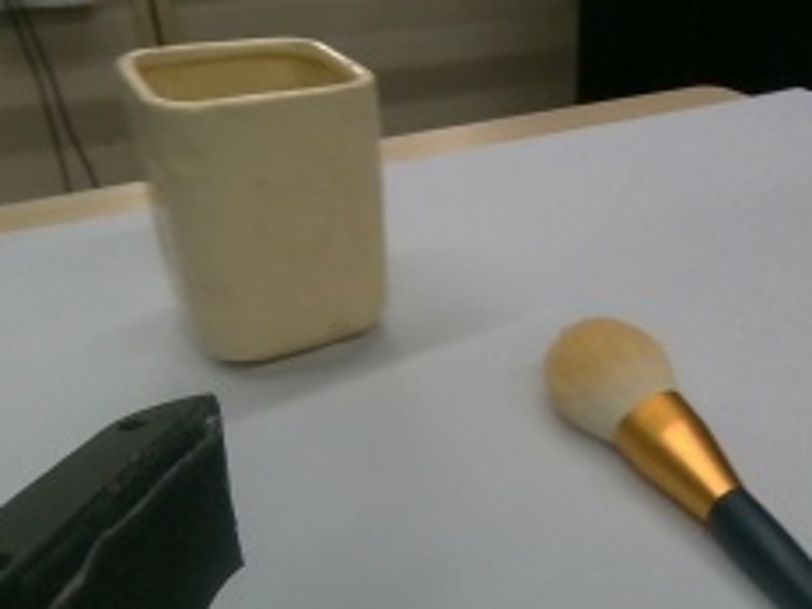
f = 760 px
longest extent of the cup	13.3 cm
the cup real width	8.2 cm
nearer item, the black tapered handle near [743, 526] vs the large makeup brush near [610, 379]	the black tapered handle
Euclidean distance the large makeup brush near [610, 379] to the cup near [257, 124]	15.1 cm
